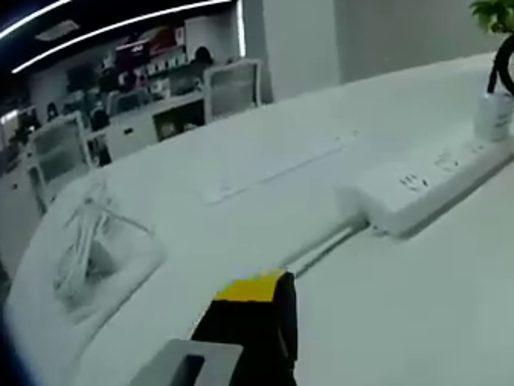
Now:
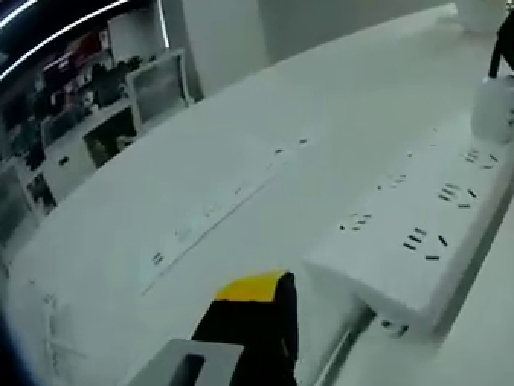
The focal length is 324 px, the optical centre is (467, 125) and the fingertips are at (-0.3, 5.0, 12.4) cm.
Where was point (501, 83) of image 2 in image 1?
[496, 97]
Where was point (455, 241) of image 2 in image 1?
[432, 185]
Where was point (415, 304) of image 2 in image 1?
[393, 207]
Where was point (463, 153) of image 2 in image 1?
[463, 143]
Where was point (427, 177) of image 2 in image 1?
[431, 151]
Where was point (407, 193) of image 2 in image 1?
[414, 157]
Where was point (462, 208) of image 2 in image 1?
[446, 170]
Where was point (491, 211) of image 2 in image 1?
[469, 180]
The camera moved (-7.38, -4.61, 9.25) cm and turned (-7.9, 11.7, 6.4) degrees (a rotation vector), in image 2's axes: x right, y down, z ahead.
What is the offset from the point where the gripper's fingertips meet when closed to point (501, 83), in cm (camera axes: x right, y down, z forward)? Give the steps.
Match in image 1: (496, 97)
Lens distortion: small
With the camera's turn undone = (496, 97) rotated by (7.9, -11.7, -6.4) degrees = (424, 51)
Parallax in x = 424 - 501 = -77 px
Pixels from centre = 424 - 467 = -43 px
Depth = (focal length × move right - pixels from centre × move ahead) / parallax = (324 × (-7.38) - (-43) × 9.25) / (-77) = (-2391.12 - (-397.75)) / (-77) = -1993.37 / (-77) = 25.9 cm
Right of the camera = (x - centre x) × depth / focal length = (501 - 467) × 25.9 / 324 = 2.7 cm
Down from the camera = (y - centre y) × depth / focal length = (83 - 125) × 25.9 / 324 = -3.4 cm
From the fingertips = (right, down, depth) - fingertips = (2.7, -3.4, 25.9) - (-0.3, 5.0, 12.4) = (3.0, -8.4, 13.5) cm
Between the fingers? no
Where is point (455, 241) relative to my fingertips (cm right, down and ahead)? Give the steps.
Match in image 1: (432, 185)
Lens distortion: small
With the camera's turn undone = (432, 185) rotated by (7.9, -11.7, -6.4) degrees = (369, 149)
Parallax in y = 149 - 241 = -92 px
Pixels from centre = 149 - 125 = 24 px
Depth = (focal length × move down - pixels from centre × move ahead) / parallax = (324 × (-4.61) - 24 × 9.25) / (-92) = (-1493.64 - 222) / (-92) = -1715.64 / (-92) = 18.6 cm
Right of the camera ≈ -0.8 cm
Down from the camera ≈ 7.0 cm
From the fingertips = (right, down, depth) - fingertips = (-0.8, 7.0, 18.6) - (-0.3, 5.0, 12.4) = (-0.5, 2.0, 6.2) cm
Between the fingers? no
